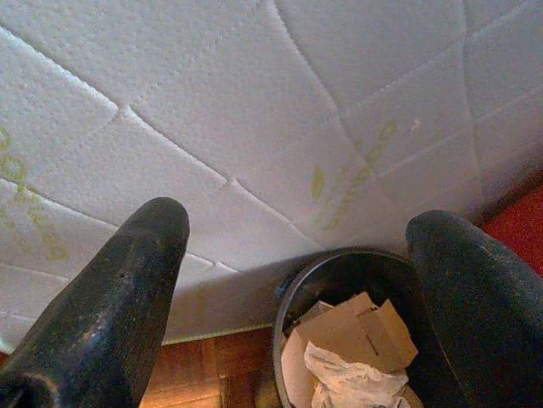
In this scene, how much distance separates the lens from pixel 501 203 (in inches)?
19.52

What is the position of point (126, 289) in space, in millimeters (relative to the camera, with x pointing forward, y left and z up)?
(64, 27, -15)

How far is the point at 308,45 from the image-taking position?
0.682 ft

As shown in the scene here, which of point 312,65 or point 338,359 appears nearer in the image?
point 312,65

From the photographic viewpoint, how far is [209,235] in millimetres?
360

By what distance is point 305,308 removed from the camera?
0.522 meters

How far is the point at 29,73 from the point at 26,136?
0.153ft

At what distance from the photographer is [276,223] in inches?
14.75

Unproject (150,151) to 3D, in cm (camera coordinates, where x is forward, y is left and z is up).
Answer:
(24.4, 8.8, 3.9)

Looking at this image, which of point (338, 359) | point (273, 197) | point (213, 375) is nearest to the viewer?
point (273, 197)

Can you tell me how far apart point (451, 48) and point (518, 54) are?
0.216 ft

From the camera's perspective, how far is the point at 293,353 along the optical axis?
1.624 feet

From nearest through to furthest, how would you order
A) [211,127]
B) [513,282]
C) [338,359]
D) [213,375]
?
1. [513,282]
2. [211,127]
3. [338,359]
4. [213,375]

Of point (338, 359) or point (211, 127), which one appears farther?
point (338, 359)

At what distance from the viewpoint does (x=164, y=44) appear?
0.184m

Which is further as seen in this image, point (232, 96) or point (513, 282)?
point (232, 96)

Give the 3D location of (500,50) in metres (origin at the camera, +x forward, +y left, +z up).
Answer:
(0.252, -0.166, 0.115)

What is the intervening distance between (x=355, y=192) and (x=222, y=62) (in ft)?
0.696

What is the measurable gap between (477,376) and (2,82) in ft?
0.773

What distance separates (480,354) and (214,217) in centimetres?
28.4

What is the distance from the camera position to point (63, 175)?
0.241m

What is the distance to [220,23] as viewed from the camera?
18.2 cm

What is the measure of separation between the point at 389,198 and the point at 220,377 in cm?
43.0
